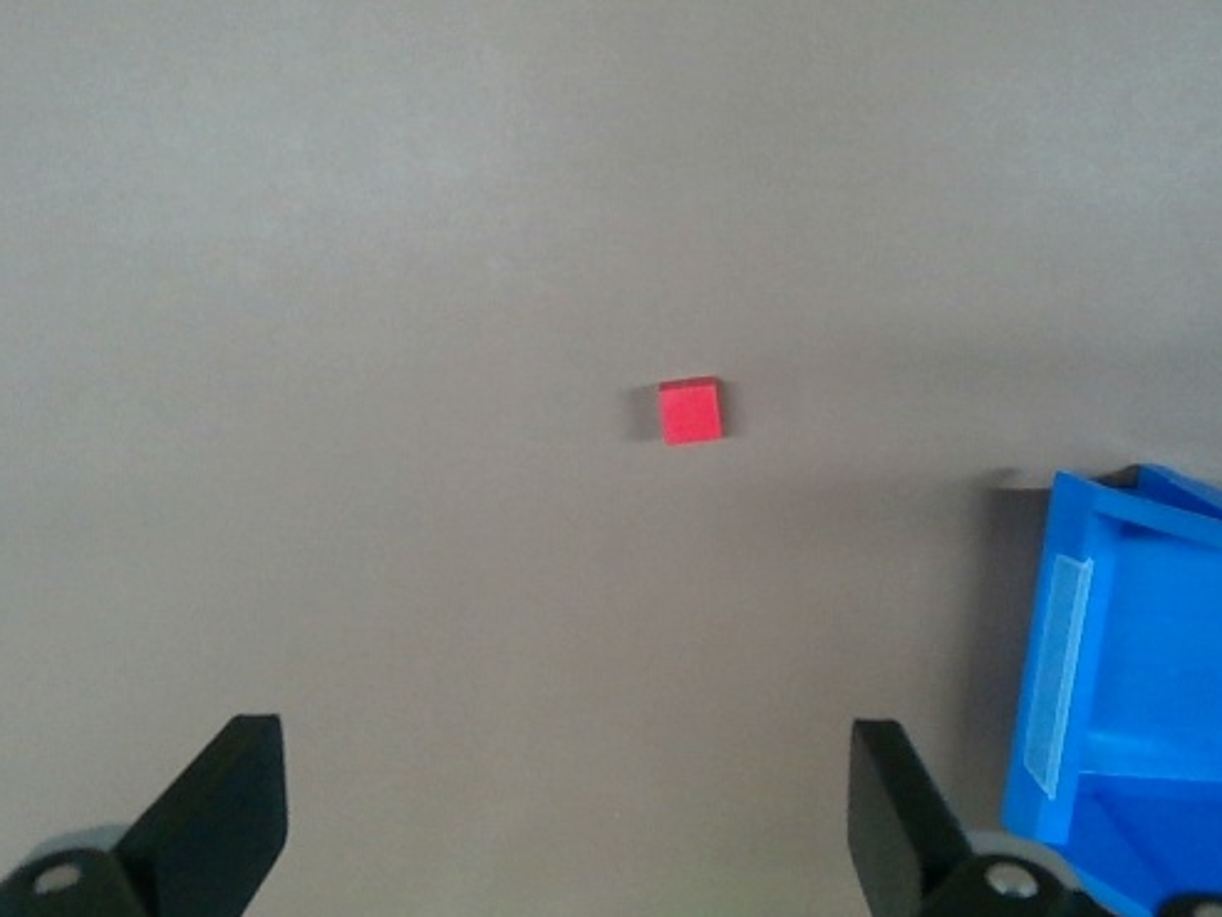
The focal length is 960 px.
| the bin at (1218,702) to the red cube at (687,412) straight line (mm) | 414 |
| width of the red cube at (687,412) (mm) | 39 |
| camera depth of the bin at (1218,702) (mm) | 645 |
